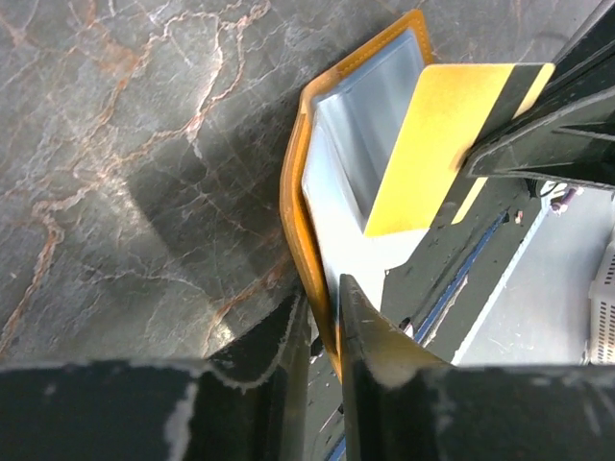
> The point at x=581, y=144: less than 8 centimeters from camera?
No
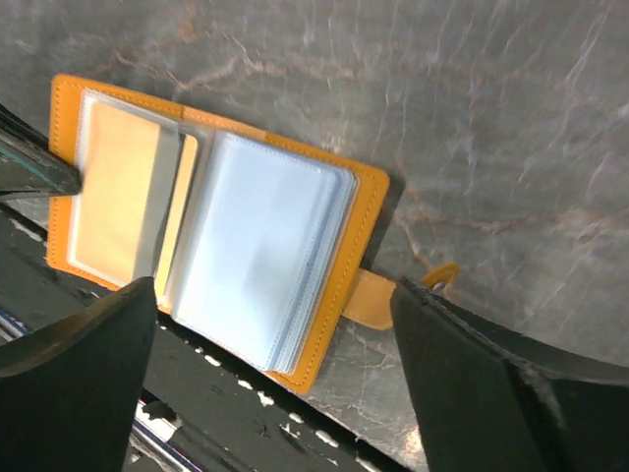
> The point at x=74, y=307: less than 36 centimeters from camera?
Yes
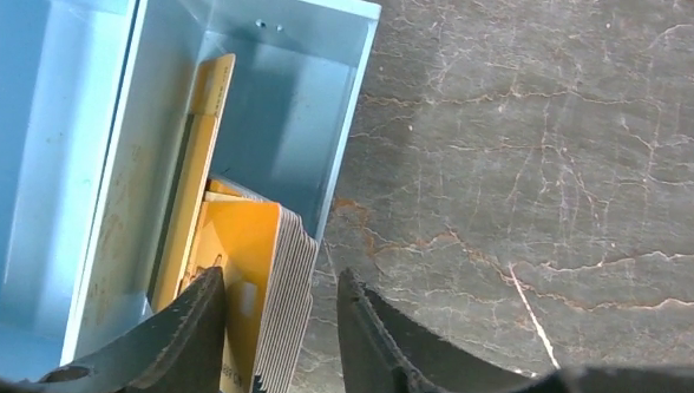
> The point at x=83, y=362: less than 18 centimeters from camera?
Yes
